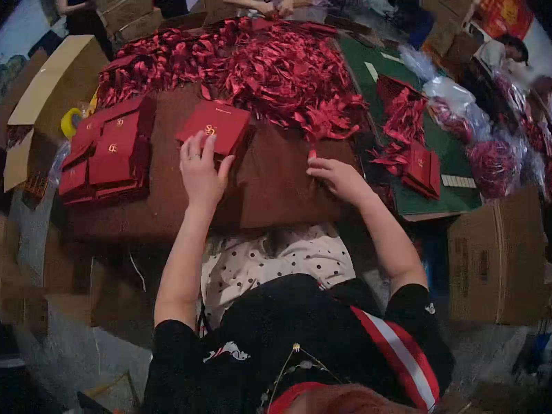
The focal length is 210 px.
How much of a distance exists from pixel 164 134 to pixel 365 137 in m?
0.58

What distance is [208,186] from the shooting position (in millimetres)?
373

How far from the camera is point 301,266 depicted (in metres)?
0.52

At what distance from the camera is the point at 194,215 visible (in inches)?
14.24

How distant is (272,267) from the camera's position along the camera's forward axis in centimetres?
51.0

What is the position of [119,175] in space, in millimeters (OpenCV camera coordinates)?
(-378, -76, 405)

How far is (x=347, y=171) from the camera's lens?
1.437ft

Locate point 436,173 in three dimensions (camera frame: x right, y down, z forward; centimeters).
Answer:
(47.8, -10.0, 49.1)

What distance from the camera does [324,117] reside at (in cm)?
50.3

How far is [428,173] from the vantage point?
0.49m

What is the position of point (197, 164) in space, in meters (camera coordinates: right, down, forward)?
(-0.145, -0.079, 0.367)

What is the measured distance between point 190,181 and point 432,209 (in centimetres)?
62.9

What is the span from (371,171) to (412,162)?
0.14 m

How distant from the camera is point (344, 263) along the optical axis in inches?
21.68

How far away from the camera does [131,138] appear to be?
1.352 feet

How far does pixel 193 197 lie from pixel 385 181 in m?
0.47

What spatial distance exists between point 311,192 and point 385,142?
0.27m
